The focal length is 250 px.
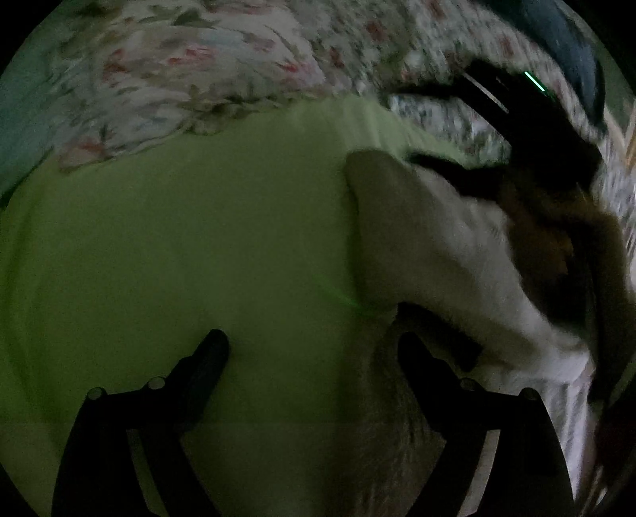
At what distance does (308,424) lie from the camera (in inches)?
3.69

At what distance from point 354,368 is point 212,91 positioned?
0.290m

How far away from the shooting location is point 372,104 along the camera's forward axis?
0.346m

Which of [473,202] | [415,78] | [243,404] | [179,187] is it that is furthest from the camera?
[415,78]

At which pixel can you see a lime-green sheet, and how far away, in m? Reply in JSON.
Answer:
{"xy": [178, 238], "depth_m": 0.134}

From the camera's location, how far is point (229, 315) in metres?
0.116

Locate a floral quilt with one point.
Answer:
(178, 71)

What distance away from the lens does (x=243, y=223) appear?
155 millimetres

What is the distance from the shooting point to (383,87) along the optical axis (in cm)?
34.4

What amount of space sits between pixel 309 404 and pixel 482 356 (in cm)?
11.2

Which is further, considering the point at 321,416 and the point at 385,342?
the point at 385,342

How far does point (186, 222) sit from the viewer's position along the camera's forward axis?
14.3 cm

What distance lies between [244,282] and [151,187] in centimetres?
11.5

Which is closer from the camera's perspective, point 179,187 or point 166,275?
point 166,275

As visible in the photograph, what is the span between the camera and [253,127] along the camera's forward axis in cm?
23.2

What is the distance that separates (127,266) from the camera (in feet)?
0.367

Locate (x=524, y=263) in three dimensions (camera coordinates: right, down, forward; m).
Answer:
(0.146, -0.003, 0.124)

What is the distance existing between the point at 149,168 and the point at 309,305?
179 millimetres

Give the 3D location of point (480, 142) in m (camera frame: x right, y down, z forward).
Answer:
(0.332, -0.250, 0.358)

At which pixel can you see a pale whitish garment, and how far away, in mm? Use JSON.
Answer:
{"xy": [429, 247], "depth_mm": 146}
